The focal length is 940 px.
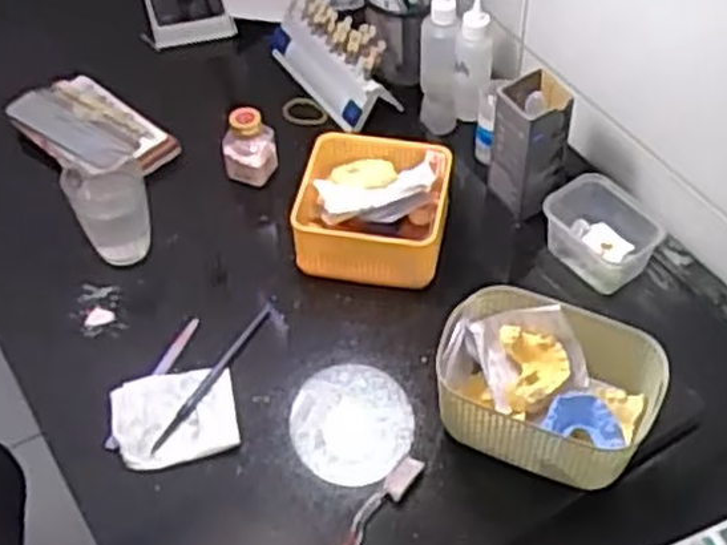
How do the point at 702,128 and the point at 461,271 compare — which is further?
the point at 702,128

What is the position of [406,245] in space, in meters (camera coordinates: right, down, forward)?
(0.039, -0.024, 0.838)

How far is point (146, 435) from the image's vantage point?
773 millimetres

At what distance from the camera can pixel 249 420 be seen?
2.589 ft

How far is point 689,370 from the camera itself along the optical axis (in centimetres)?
93.0

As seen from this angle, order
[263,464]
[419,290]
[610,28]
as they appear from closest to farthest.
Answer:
[263,464] < [419,290] < [610,28]

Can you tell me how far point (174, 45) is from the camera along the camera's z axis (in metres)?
1.118

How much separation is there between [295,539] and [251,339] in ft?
0.630

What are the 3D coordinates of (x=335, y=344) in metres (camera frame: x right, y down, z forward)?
(-0.024, 0.065, 0.835)

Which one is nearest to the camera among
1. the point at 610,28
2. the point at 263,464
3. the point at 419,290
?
the point at 263,464

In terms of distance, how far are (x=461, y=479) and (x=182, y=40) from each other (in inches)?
24.19

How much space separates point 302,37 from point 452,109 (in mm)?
186

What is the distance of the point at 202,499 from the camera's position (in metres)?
0.748

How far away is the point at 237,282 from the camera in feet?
2.897

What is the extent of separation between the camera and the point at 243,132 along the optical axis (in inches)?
36.85

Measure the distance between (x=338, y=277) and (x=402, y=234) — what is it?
0.073 metres

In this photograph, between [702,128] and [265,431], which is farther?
[702,128]

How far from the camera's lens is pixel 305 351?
2.712ft

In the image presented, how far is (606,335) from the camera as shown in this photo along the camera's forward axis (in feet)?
2.455

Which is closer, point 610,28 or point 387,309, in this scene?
point 387,309

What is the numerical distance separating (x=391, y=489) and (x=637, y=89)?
2.610 ft

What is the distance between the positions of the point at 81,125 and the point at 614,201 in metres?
0.541

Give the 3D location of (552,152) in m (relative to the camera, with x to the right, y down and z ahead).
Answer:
(0.185, -0.117, 0.911)
